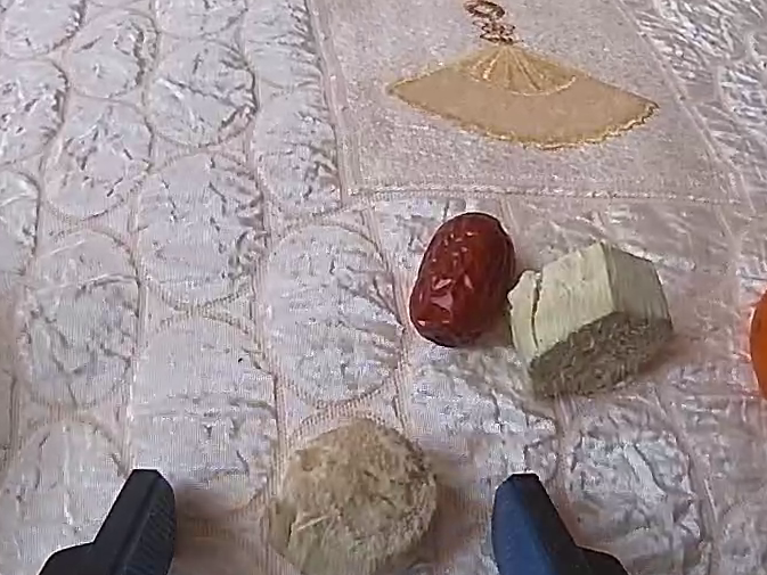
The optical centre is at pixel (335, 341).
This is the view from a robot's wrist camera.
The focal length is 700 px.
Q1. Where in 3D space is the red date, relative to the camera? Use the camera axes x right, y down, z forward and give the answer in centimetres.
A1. (2.5, -0.6, 13.3)

